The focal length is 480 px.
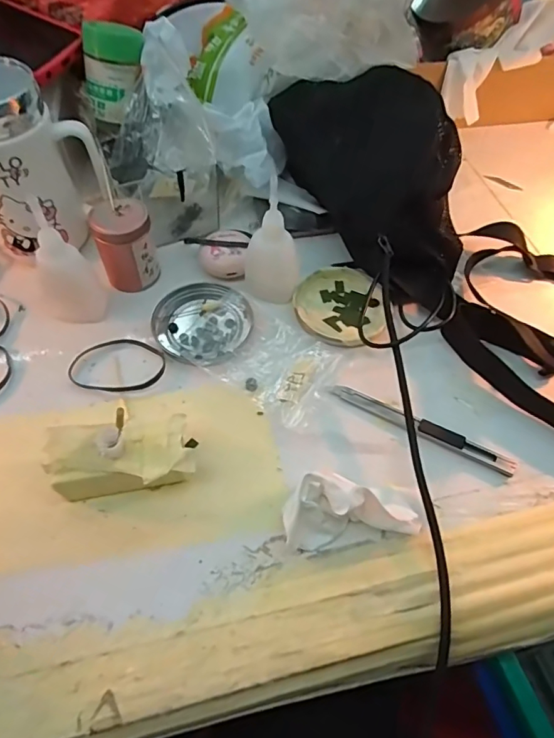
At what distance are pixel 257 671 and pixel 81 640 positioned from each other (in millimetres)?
99

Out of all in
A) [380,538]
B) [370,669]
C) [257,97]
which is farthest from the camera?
[257,97]

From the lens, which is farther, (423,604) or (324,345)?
(324,345)

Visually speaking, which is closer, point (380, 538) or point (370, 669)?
point (370, 669)

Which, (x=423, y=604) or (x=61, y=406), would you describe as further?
(x=61, y=406)

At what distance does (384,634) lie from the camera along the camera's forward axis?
0.888 ft

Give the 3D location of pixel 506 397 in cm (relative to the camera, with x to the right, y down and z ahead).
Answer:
(17.2, 2.1, 35.9)

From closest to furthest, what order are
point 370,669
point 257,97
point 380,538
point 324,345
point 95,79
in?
point 370,669, point 380,538, point 324,345, point 95,79, point 257,97

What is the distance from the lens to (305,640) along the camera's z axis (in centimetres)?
26.7

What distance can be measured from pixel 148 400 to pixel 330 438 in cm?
13.6

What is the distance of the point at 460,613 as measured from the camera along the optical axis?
27.3 cm

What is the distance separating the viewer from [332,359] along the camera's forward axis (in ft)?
1.218

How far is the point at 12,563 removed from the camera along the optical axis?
286 millimetres

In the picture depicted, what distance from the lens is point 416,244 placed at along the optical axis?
0.384 meters

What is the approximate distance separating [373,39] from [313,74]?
7.5 cm

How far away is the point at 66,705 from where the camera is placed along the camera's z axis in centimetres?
24.7

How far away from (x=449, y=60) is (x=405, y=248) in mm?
268

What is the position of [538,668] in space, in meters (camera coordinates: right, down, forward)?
(0.251, 0.288, 0.459)

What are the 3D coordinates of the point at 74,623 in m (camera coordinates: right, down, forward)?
(-0.115, 0.144, 0.270)

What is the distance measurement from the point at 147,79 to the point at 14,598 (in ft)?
1.363

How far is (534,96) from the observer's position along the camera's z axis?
21.63 inches

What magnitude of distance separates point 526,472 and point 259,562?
192 millimetres

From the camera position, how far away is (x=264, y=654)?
0.264 meters
